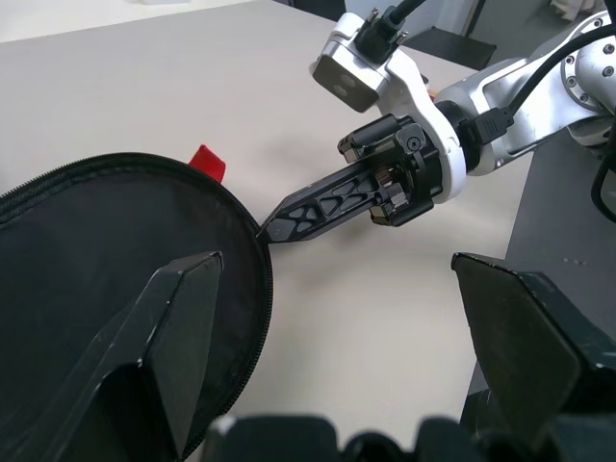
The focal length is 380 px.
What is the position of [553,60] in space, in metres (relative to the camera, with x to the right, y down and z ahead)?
(0.140, -0.099, 0.216)

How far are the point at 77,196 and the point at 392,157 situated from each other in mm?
164

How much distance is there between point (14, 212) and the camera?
160mm

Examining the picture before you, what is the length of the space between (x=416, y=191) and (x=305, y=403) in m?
0.138

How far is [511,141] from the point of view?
9.39 inches

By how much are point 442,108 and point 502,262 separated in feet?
0.558

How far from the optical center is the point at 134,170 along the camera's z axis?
7.12 inches

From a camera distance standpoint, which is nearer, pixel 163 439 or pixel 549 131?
pixel 163 439

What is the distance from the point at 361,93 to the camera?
0.208 meters

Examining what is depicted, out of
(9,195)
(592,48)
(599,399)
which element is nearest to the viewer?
(599,399)

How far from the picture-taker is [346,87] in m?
0.207

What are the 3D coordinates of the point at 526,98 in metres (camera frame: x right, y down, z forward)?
(0.129, -0.080, 0.225)

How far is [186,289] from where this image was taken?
0.075 m

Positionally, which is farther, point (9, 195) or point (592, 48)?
point (592, 48)

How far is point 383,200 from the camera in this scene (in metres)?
0.233

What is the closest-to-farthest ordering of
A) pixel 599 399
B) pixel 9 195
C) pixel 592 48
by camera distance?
pixel 599 399 → pixel 9 195 → pixel 592 48

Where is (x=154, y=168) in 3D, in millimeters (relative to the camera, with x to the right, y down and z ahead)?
(-75, -31, 184)

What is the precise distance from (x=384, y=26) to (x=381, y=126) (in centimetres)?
5.5

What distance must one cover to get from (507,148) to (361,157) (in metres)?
0.095

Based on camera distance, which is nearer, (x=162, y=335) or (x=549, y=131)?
(x=162, y=335)

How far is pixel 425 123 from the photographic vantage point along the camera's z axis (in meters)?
0.217

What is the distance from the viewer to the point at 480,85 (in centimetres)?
22.8

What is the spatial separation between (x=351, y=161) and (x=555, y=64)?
0.423 feet
